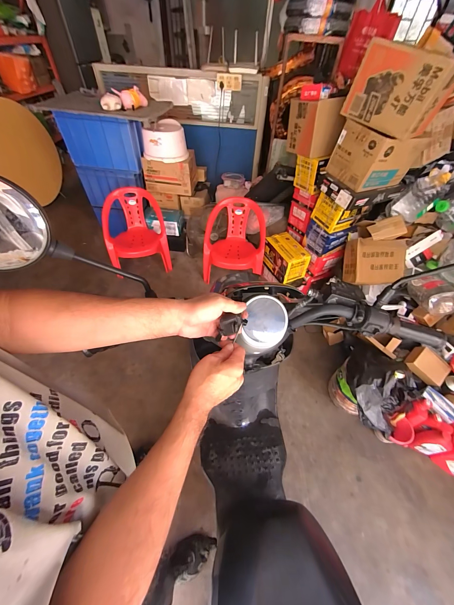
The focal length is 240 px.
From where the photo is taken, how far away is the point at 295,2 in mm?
1513

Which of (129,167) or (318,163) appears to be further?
(129,167)

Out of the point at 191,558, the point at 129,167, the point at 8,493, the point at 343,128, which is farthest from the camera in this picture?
the point at 129,167

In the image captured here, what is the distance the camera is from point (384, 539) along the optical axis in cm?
113.5

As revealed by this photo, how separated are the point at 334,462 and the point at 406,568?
0.460 m

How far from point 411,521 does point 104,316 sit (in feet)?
5.835

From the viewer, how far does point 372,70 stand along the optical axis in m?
1.141

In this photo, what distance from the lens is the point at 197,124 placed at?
6.948 ft

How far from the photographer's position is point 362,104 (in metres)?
1.215

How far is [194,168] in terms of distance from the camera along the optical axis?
6.692 ft

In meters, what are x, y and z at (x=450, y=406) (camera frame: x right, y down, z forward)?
(1.244, 0.578, 1.323)

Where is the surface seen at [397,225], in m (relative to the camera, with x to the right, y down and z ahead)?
(1.018, -0.459, 1.419)

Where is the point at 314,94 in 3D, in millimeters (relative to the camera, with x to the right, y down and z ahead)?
(501, -1194, 1362)

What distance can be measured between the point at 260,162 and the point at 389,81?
124.1 cm

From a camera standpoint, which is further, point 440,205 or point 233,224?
point 233,224

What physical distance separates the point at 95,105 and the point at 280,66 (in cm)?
144.5

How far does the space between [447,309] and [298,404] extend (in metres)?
1.000

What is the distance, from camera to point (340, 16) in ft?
4.886

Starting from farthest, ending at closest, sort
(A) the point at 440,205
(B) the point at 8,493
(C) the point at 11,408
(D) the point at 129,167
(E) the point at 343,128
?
(D) the point at 129,167
(A) the point at 440,205
(E) the point at 343,128
(C) the point at 11,408
(B) the point at 8,493

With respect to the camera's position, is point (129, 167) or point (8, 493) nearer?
point (8, 493)

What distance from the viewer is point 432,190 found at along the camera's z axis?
1.517 m

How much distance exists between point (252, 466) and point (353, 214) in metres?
1.581

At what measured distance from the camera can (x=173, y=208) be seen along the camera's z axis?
2.283m
